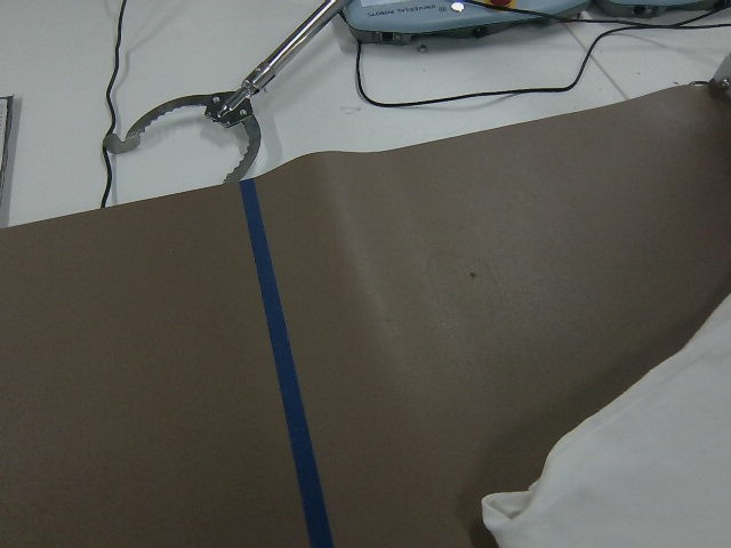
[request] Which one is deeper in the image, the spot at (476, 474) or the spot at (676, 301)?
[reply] spot at (676, 301)
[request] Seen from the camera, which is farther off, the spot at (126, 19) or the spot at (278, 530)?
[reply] spot at (126, 19)
